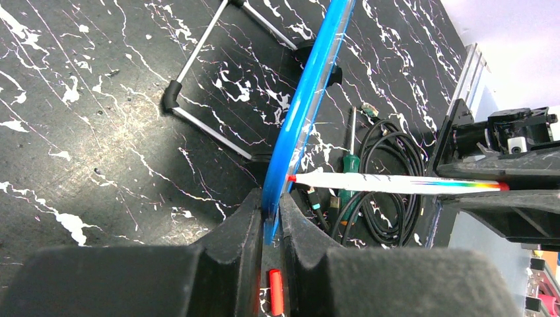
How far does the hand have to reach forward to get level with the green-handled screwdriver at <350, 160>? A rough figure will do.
Something like 15 cm.

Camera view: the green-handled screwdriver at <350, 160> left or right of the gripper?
Confirmed: right.

